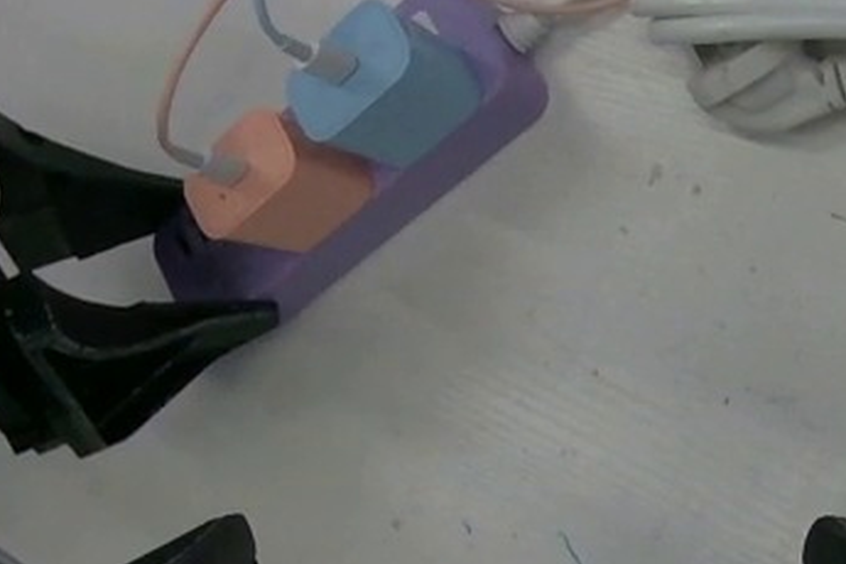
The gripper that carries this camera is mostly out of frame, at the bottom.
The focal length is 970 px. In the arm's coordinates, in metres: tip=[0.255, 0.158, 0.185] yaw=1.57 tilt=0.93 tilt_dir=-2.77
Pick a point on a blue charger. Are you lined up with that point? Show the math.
Blue charger: pixel (410, 89)
Spot straight below the gripper: (775, 460)
Gap right in the image ≈ -0.088 m
Gap up in the image ≈ 0.108 m
Image right, in the arm's axes = (cos(yaw), sin(yaw)) = (cos(1.57), sin(1.57)) = (0.001, 1.000)
Image up, in the arm's axes = (-sin(yaw), cos(yaw)) = (-1.000, 0.001)
Move = gap right · image right + gap up · image up = -0.088 · (0.001, 1.000) + 0.108 · (-1.000, 0.001) = (-0.108, -0.088) m
New position = tip + move = (0.255, 0.158) + (-0.108, -0.088) = (0.147, 0.070) m
Length of the move = √((-0.108)² + (-0.088)²) = 0.139 m
Lined up (within 0.02 m)? 0.139 ≥ 0.02, so no
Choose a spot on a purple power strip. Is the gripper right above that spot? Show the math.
Purple power strip: pixel (204, 270)
Spot straight below the gripper: (775, 460)
Gap right in the image ≈ -0.203 m
Gap up in the image ≈ 0.067 m
Image right, in the arm's axes = (cos(yaw), sin(yaw)) = (cos(1.57), sin(1.57)) = (0.001, 1.000)
Image up, in the arm's axes = (-sin(yaw), cos(yaw)) = (-1.000, 0.001)
Move = gap right · image right + gap up · image up = -0.203 · (0.001, 1.000) + 0.067 · (-1.000, 0.001) = (-0.067, -0.203) m
New position = tip + move = (0.255, 0.158) + (-0.067, -0.203) = (0.188, -0.045) m
Length of the move = √((-0.067)² + (-0.203)²) = 0.214 m
Lined up (within 0.02 m)? 0.214 ≥ 0.02, so no
